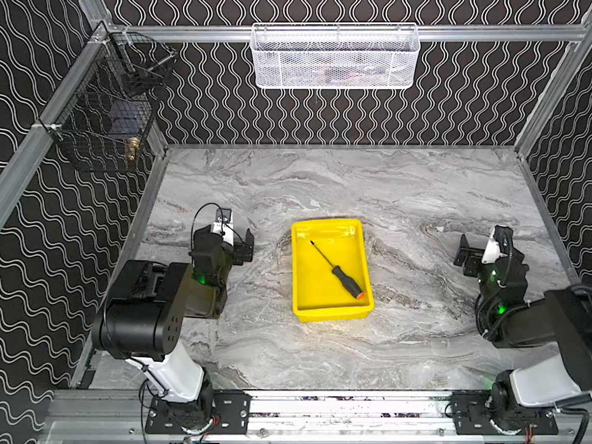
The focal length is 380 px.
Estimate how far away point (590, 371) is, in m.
0.45
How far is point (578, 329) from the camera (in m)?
0.47
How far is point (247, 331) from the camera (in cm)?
86.9
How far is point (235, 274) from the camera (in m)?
0.95
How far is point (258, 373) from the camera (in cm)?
81.0
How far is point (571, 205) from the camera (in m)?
1.03
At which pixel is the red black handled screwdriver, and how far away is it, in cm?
(346, 282), 91.8 cm
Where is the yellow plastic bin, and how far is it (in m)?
(330, 275), 0.944 m
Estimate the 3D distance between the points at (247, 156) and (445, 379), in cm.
81.6
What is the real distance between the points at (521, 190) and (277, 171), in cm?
72.8
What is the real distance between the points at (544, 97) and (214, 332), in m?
1.09
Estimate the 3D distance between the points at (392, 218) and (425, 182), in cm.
16.8
